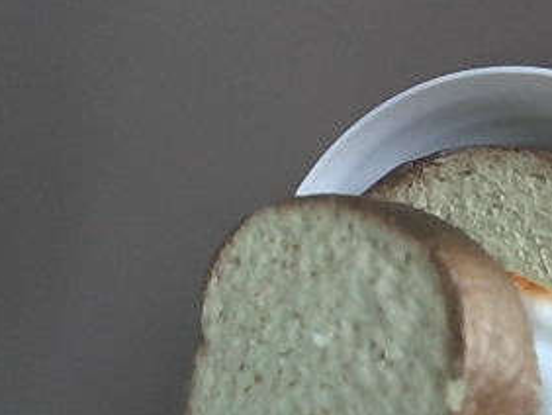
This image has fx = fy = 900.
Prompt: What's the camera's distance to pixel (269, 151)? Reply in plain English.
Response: 14.3 inches or so.

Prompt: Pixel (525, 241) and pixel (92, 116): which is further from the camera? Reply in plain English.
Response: Pixel (92, 116) lies farther out.

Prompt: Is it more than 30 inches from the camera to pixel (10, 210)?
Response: No

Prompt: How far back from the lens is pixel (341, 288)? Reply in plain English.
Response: About 5.8 inches from the camera.

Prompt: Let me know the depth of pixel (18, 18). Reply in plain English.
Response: About 21.6 inches from the camera.

